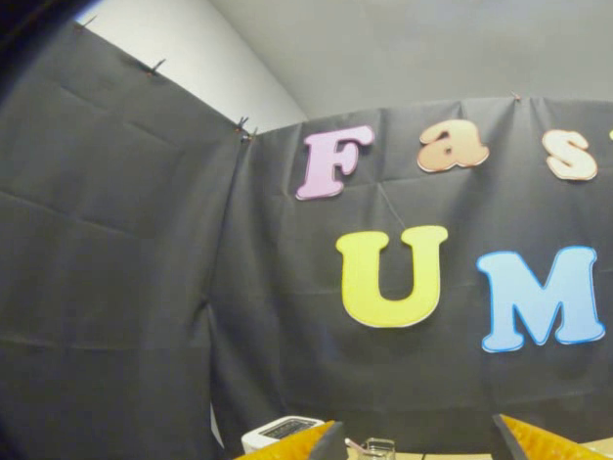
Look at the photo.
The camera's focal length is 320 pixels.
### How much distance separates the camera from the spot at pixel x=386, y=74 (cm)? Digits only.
223.6

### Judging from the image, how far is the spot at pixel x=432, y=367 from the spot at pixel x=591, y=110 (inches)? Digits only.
50.6

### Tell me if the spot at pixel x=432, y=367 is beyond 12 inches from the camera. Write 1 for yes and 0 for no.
1

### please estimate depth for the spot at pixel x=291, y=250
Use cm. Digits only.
109.6

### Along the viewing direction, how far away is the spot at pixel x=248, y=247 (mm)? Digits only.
1173

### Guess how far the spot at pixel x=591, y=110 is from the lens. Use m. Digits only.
0.781

